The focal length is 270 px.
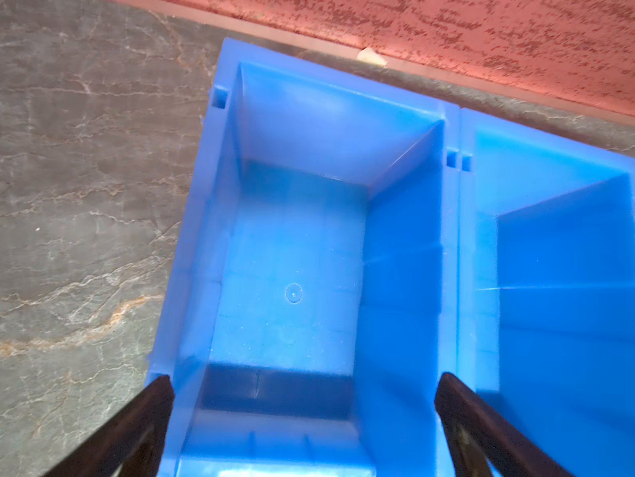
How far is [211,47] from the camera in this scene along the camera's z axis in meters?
0.267

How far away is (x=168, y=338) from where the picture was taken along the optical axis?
11.7 cm

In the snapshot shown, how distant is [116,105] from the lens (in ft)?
0.771

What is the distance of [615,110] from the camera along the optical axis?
40.5 centimetres

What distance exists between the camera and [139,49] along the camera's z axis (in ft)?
0.816

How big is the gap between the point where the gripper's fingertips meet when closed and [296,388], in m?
0.146

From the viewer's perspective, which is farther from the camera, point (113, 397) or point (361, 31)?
point (361, 31)

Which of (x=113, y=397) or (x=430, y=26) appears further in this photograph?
(x=430, y=26)

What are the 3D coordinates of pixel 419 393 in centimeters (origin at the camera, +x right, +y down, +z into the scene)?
(5.8, 8.3, 15.7)

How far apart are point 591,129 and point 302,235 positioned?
420 millimetres

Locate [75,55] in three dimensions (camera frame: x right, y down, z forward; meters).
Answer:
(-0.224, -0.158, 0.233)

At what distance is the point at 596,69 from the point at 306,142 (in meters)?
0.398

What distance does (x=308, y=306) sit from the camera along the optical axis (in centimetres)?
23.7

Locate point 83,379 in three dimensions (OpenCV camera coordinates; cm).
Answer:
(-17.9, 10.0, 19.6)

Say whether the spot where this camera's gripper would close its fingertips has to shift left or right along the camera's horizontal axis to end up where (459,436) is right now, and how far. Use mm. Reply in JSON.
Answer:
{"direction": "right", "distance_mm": 49}

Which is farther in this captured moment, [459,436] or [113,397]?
[113,397]

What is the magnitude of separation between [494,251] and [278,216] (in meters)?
0.224

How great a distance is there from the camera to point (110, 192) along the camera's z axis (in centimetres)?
22.2

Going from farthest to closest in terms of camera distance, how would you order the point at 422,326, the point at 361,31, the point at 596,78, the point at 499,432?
the point at 596,78 → the point at 361,31 → the point at 422,326 → the point at 499,432

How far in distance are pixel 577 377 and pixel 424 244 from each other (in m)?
0.161

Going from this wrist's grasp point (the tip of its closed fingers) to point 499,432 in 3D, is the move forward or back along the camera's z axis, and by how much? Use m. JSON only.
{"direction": "back", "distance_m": 0.025}

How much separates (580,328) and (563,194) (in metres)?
0.100

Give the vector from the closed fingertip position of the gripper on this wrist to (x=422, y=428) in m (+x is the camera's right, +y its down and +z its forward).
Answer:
(0.063, 0.047, 0.056)

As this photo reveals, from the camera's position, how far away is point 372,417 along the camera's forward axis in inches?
7.82

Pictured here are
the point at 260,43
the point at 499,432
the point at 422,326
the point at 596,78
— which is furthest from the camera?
the point at 596,78

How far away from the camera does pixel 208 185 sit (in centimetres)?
13.4

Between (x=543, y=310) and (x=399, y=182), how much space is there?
16.4 centimetres
